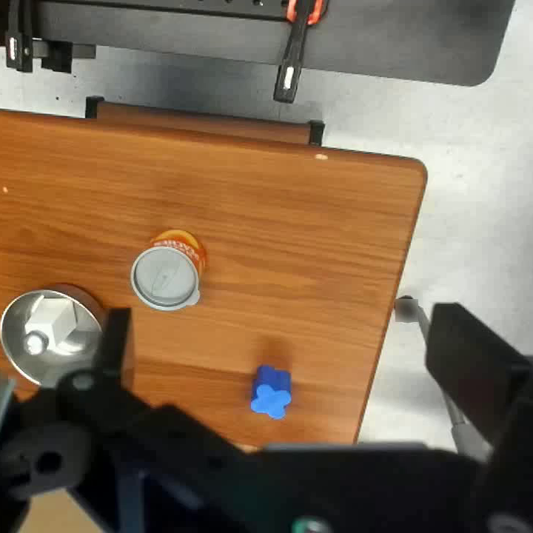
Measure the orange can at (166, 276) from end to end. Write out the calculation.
True size ≈ 8.1 cm
Opposite edges: (158, 309), (178, 230)
Size in the image = sqrt((178 - 158)^2 + (309 - 230)^2) = 81 px
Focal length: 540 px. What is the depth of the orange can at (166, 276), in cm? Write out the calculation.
Distance = focal length * true size / size in the image = 540 * 8.1 / 81 = 54.0 cm
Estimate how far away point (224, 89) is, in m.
1.189
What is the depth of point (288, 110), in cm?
120.0
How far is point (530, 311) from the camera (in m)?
1.270
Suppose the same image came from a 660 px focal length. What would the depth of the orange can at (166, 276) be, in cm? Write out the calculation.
Distance = focal length * true size / size in the image = 660 * 8.1 / 81 = 66.0 cm
